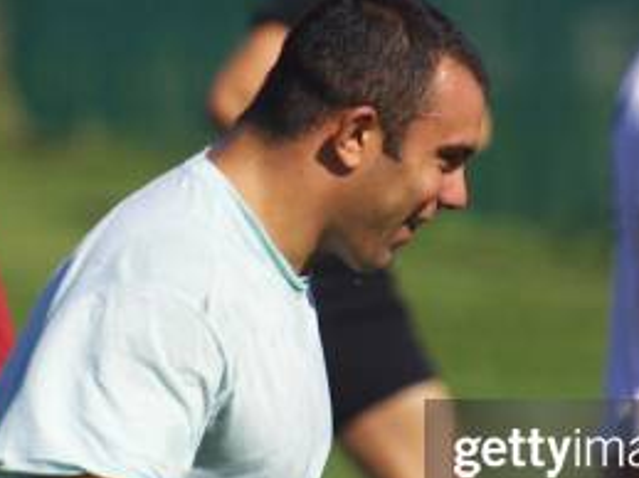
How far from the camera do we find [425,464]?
52.1 ft

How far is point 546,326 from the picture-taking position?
37941 millimetres

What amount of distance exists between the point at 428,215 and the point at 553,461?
398cm

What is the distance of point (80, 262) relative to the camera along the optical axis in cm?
861

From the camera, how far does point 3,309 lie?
41.2 ft

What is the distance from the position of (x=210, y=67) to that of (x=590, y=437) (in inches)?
1649

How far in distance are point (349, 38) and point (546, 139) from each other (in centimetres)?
3881

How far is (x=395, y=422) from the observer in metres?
17.3

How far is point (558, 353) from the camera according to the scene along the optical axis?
35189 mm

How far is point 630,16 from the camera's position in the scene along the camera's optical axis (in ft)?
151

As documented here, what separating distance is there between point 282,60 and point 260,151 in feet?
0.50

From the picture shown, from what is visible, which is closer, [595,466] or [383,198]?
[383,198]

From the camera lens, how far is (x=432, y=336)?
36.9 metres

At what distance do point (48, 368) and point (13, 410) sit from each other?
8cm

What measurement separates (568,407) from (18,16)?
4706 centimetres

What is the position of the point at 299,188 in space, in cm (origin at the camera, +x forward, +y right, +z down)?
(888, -3, -7)

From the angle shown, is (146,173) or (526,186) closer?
(526,186)

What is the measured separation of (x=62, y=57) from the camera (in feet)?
205

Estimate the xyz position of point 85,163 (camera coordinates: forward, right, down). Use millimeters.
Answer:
(60190, -2249, -722)

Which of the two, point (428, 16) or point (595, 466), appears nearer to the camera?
point (428, 16)

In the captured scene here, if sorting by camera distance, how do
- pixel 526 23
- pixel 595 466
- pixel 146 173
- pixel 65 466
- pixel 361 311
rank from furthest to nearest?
pixel 146 173, pixel 526 23, pixel 361 311, pixel 595 466, pixel 65 466

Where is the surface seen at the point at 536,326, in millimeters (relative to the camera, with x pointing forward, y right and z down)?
(37972, 1314, 530)

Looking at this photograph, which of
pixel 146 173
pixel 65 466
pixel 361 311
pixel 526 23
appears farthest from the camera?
pixel 146 173
